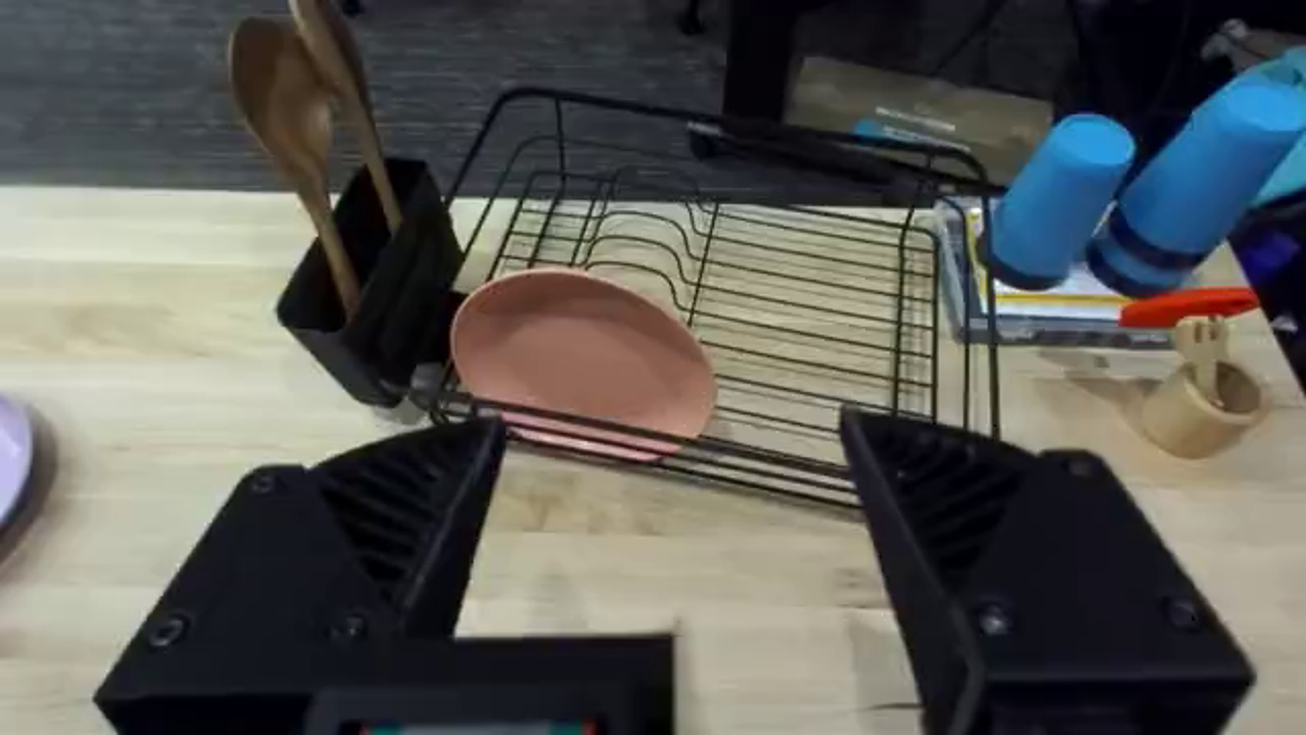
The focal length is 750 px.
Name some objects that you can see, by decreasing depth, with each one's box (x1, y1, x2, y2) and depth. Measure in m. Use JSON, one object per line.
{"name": "cardboard box", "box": [786, 57, 1053, 184], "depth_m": 1.860}
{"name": "black wire dish rack", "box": [412, 90, 1000, 506], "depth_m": 0.648}
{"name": "purple plate", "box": [0, 396, 33, 529], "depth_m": 0.543}
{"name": "small wooden cup", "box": [1139, 361, 1265, 457], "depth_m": 0.527}
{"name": "blue cup", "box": [986, 114, 1135, 290], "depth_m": 0.525}
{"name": "black utensil holder", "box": [275, 159, 463, 406], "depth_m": 0.517}
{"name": "red utensil", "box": [1118, 288, 1259, 329], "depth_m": 0.500}
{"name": "blue cup", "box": [1088, 78, 1306, 298], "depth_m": 0.499}
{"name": "pink oval plate", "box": [451, 267, 716, 461], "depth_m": 0.485}
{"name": "wooden spoon", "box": [290, 0, 402, 235], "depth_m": 0.484}
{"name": "wooden spoon", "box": [229, 18, 359, 316], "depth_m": 0.473}

